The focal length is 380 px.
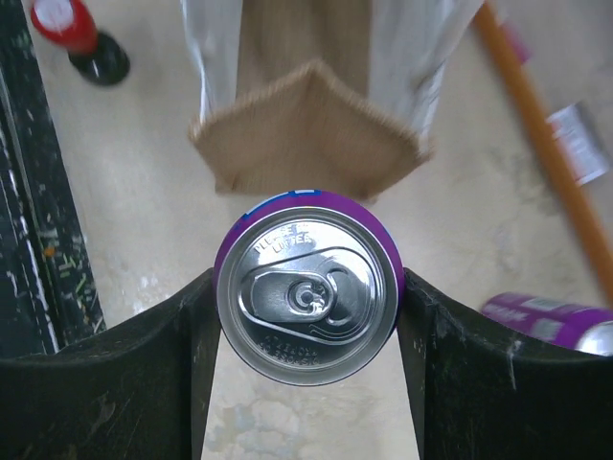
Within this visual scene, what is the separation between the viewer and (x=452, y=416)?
8.5 centimetres

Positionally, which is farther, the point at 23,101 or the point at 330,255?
the point at 23,101

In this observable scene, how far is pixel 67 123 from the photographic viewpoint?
313 mm

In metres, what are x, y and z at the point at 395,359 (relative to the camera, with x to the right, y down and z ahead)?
(0.073, 0.111, 0.333)

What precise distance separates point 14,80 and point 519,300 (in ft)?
1.535

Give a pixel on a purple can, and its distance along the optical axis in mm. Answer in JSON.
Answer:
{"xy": [306, 296], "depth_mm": 112}

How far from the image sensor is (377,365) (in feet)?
1.087

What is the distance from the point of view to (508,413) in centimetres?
6.2

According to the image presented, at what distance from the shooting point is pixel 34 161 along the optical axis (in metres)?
0.325

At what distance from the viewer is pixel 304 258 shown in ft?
0.368

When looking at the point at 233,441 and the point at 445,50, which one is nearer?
the point at 445,50

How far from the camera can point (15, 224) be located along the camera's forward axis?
0.304 m

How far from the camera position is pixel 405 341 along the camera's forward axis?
126 millimetres

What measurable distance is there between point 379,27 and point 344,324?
0.974 feet

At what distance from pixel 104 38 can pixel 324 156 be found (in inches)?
7.72

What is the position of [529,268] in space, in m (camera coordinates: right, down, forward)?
(0.202, 0.031, 0.348)

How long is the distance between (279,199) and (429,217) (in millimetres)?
254

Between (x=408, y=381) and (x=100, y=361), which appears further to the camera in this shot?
(x=408, y=381)
